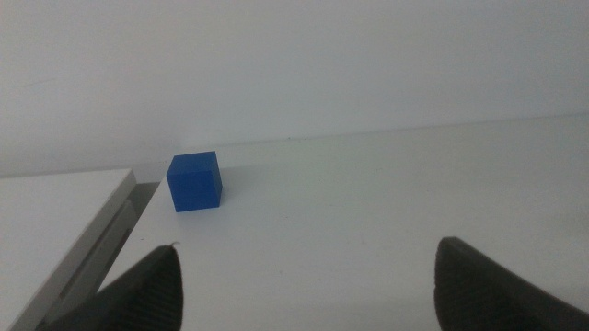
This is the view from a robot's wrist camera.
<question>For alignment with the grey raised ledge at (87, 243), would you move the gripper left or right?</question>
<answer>Left.</answer>
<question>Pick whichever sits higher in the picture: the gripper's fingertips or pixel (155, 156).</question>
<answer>Pixel (155, 156).</answer>
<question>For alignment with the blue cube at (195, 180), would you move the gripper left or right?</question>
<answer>Left.</answer>
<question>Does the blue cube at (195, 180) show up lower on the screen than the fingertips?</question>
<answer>No.</answer>
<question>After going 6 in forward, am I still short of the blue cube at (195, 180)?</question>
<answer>Yes.</answer>
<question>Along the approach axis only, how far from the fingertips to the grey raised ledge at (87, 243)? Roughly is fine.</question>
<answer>30 cm.</answer>
